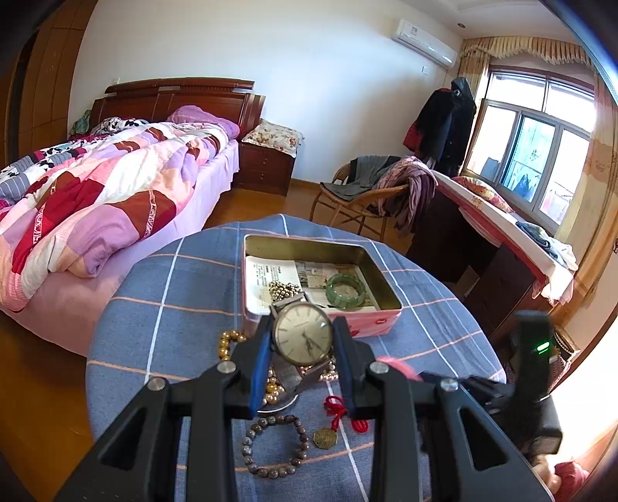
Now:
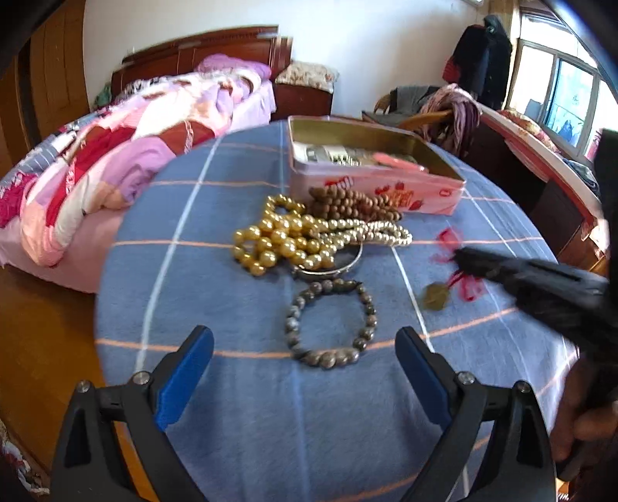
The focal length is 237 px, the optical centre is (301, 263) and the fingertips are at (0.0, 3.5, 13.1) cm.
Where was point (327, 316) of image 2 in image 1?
[272, 441]
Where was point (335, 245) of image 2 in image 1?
[278, 391]
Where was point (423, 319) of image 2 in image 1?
[347, 438]
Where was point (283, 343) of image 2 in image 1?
[241, 461]
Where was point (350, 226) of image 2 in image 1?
[291, 373]
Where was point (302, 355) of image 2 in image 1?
[255, 471]
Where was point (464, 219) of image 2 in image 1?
[399, 335]
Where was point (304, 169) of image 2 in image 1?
[254, 318]
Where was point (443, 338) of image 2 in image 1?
[364, 451]
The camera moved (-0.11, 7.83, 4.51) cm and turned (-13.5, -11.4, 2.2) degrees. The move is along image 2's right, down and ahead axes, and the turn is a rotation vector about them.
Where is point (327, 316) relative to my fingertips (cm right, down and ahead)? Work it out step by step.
Match in image 1: (272, 441)
Lens distortion: too large to triangulate
Estimated depth ~ 14.5 cm
Right of the camera = (x - centre x) * depth / focal length = (327 - 301) * 14.5 / 237 = 1.6 cm
Down from the camera = (y - centre y) * depth / focal length = (316 - 263) * 14.5 / 237 = 3.2 cm
Offset = (right, down, depth) - fingertips = (1.6, 3.2, 14.5) - (0.0, 3.5, 13.1) = (1.6, -0.3, 1.4) cm
Would the fingertips close on that exact spot? maybe
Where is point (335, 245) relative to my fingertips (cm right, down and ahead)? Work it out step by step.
Match in image 1: (278, 391)
Lens distortion: too large to triangulate
Estimated depth ~ 16.6 cm
Right of the camera = (x - centre x) * depth / focal length = (335 - 301) * 16.6 / 237 = 2.4 cm
Down from the camera = (y - centre y) * depth / focal length = (245 - 263) * 16.6 / 237 = -1.3 cm
Offset = (right, down, depth) - fingertips = (2.4, -1.3, 16.6) - (0.0, 3.5, 13.1) = (2.4, -4.8, 3.5) cm
Would the fingertips close on that exact spot? no
